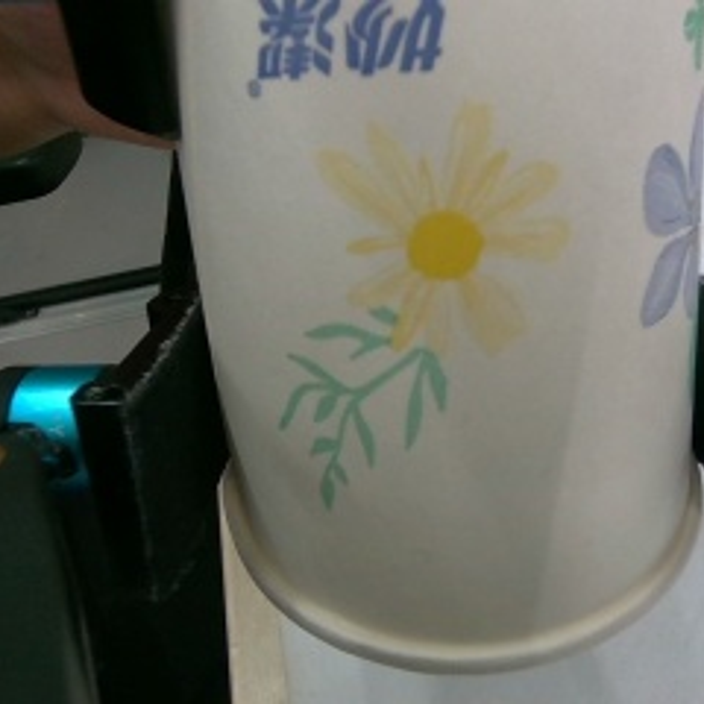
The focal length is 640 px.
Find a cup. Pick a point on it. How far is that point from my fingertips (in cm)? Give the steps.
Where the fingertips would meet: pixel (454, 388), depth ≈ 11.2 cm
Cup: pixel (444, 294), depth ≈ 6.8 cm
Ahead = object depth - fingertip depth = 6.8 - 11.2 = -4.4 cm
Right of the fingertips ≈ -0.5 cm
Down from the fingertips ≈ -1.3 cm
Straight-line distance = √(ahead² + right² + down²) = √((-4.4)² + (-0.5)² + (-1.3)²) = 4.6 cm
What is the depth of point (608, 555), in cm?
8.0
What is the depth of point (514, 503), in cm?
7.4
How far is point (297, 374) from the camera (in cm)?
7.6
